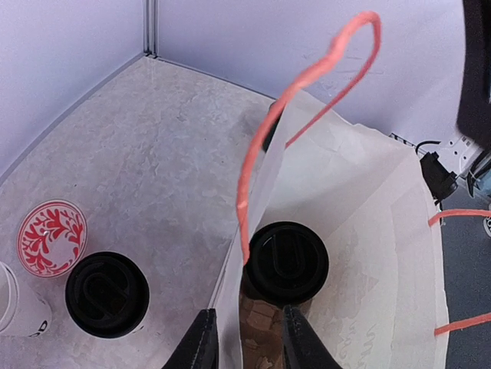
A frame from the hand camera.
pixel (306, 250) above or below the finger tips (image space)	above
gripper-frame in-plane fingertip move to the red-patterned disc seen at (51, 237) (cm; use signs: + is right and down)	-29.2, 12.8
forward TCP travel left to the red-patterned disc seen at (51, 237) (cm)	20.1
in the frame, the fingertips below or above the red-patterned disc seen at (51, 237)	below
